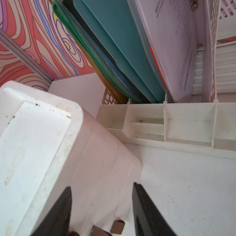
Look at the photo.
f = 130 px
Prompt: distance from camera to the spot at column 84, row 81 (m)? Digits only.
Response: 0.596

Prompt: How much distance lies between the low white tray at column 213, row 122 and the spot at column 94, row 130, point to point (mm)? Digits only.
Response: 220

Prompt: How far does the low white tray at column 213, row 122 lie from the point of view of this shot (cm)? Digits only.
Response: 25.6

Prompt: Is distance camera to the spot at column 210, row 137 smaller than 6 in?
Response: No

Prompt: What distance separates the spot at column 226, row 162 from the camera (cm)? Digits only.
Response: 28.5

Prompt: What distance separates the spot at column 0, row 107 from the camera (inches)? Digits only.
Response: 8.5

